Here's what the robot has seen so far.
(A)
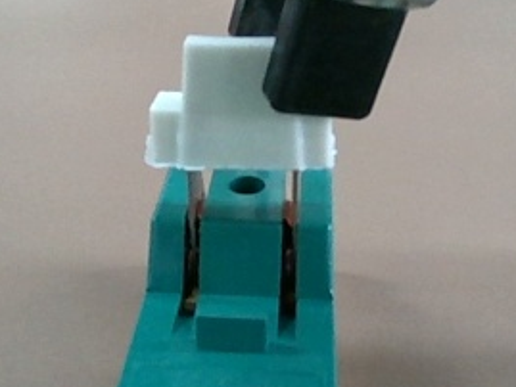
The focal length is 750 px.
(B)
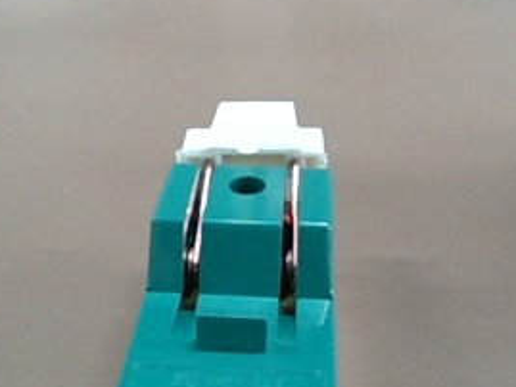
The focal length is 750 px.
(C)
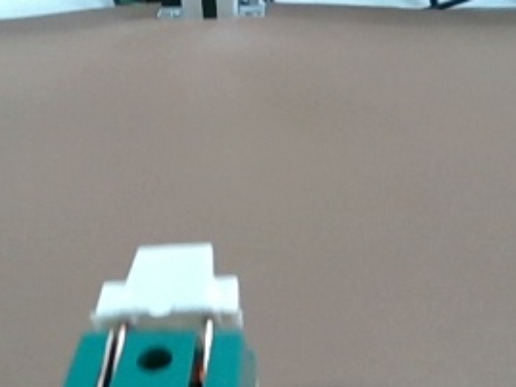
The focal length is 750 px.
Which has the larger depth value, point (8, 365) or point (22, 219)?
point (22, 219)
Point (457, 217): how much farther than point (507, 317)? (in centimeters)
about 5.5 centimetres
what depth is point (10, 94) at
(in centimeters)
about 43.6 centimetres
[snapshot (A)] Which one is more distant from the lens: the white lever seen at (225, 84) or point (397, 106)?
point (397, 106)
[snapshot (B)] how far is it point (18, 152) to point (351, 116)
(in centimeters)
about 13.7 centimetres
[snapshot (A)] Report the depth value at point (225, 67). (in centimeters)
about 14.5 centimetres
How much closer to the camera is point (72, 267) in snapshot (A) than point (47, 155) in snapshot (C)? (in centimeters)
14.5 centimetres
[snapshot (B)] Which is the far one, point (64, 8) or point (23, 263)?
point (64, 8)
